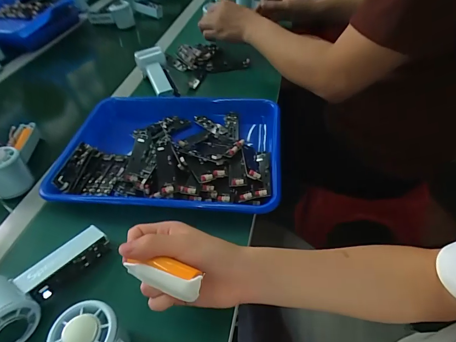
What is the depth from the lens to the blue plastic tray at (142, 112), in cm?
51.2
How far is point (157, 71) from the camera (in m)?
0.63
